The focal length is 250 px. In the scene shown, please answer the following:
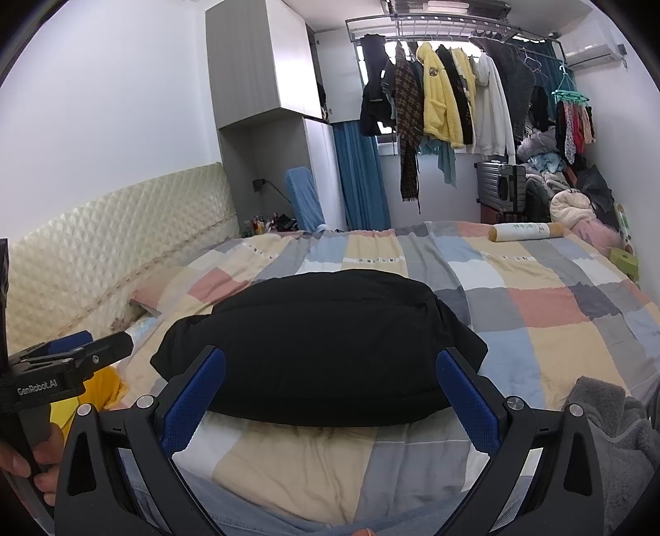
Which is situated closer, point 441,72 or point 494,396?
point 494,396

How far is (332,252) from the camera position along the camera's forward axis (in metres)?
1.000

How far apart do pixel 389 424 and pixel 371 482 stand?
9.3cm

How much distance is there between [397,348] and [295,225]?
4.707 ft

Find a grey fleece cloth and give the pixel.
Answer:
[619,429]

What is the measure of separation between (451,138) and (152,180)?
5.082 ft

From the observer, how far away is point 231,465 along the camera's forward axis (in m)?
0.297

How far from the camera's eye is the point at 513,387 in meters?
0.318

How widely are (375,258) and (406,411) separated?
65.9 centimetres

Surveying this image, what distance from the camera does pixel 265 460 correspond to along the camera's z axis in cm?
30.6

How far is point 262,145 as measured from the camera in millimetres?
1600

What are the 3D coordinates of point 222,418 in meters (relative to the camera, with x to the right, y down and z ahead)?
(-0.193, 0.264, 0.383)

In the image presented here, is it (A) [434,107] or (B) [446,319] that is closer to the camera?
(B) [446,319]

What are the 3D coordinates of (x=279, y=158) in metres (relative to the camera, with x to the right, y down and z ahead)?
(-0.330, -0.814, 1.615)

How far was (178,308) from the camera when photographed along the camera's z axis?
2.352ft

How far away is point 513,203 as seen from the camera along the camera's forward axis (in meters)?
1.527

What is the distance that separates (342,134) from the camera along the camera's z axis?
206.7cm
